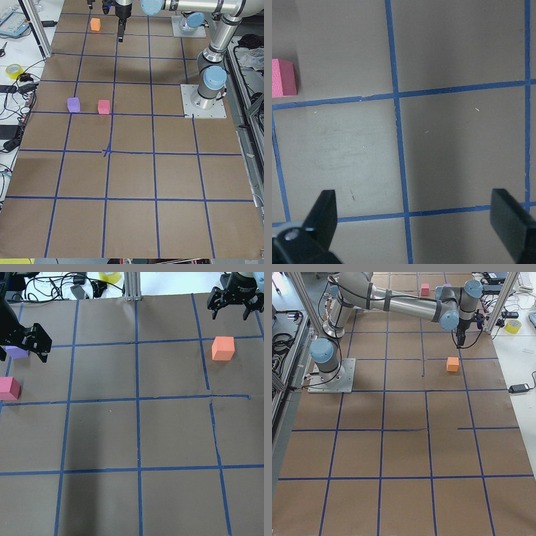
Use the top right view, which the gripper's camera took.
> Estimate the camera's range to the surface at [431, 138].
0.49 m
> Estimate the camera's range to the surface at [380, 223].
0.52 m
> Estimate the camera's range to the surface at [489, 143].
0.49 m
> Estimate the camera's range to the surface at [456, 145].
0.49 m
